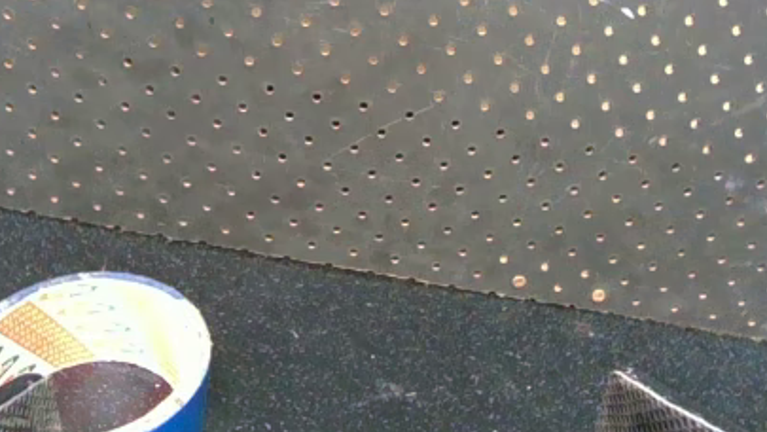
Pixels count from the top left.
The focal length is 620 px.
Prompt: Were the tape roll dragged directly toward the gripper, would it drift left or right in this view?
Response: right

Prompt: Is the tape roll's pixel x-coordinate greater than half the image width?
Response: no

